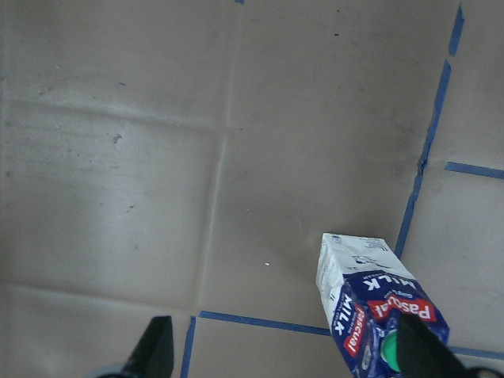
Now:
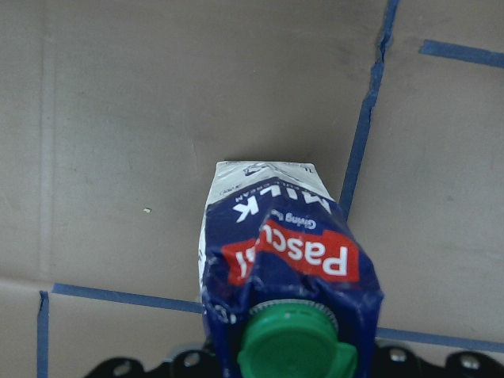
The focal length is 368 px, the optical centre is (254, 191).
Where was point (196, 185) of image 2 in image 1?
[300, 249]
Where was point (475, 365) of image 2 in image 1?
on the gripper
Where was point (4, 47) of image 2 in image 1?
[187, 166]
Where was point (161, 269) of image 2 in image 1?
[273, 302]
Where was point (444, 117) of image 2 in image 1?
[460, 207]
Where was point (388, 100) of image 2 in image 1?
[425, 197]
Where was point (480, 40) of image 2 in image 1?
[483, 162]
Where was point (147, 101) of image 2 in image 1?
[273, 197]
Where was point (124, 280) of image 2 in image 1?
[248, 308]
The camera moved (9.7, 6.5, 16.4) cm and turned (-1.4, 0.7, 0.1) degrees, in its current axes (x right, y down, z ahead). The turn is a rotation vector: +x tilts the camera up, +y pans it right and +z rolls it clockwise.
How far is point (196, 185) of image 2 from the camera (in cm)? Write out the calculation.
Same point in image 1: (300, 249)
Lens distortion: small
Corrected for the turn = (300, 249) rotated by (1.4, -0.7, -0.1) degrees = (295, 240)
Disparity in x = 295 - 196 = 99 px
Pixels from centre = 295 - 254 = 41 px
Depth = (focal length · move right - pixels from centre · move ahead) / disparity = (368 · 9.7 - 41 · 16.4) / 99 = (3569.6 - 672.4) / 99 = 2897.2 / 99 = 29.3 cm
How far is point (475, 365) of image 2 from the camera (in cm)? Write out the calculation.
Same point in image 1: it moves with the camera, so can't triangulate
Depth by eye ≈ 10.4 cm
